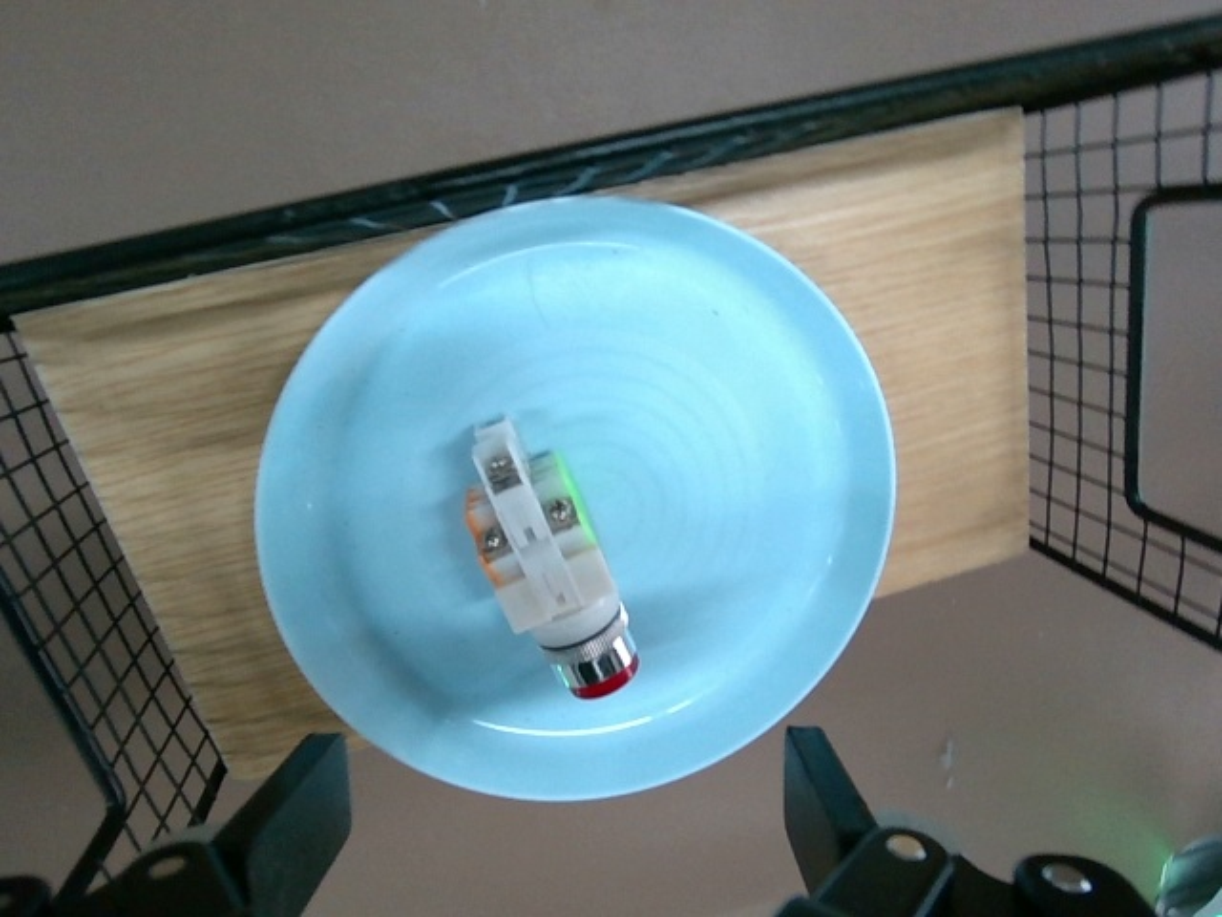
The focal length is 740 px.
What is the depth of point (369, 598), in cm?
22.2
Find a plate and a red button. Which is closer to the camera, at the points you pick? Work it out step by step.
Plate: at (716, 440), depth ≈ 23.3 cm
Red button: at (548, 560), depth ≈ 19.2 cm
Comparison: 19.2 < 23.3
Closer to the camera: red button
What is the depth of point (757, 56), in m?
0.354
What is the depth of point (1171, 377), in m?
0.460
